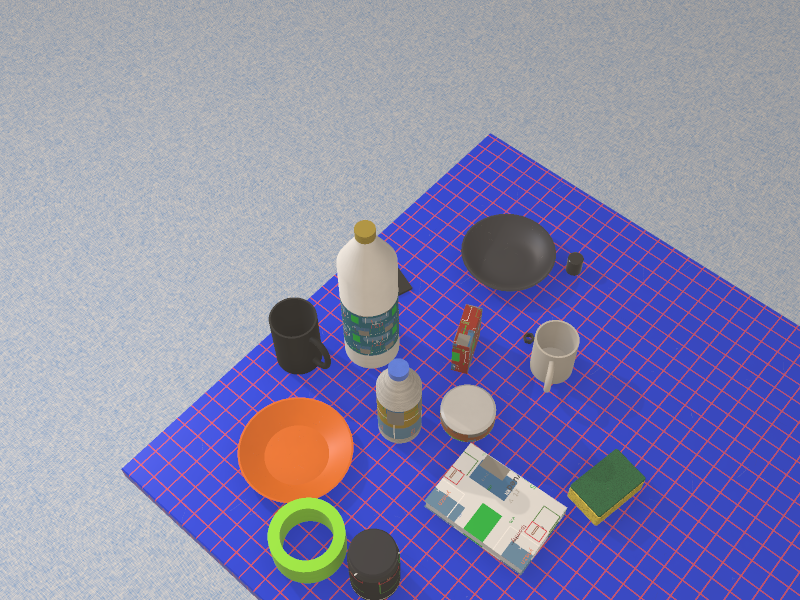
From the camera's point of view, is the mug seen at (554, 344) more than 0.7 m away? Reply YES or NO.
YES
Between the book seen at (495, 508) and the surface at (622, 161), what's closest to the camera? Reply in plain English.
Looks like the book seen at (495, 508).
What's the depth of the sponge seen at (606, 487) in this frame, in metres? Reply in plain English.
The camera is 1.51 m from the sponge seen at (606, 487).
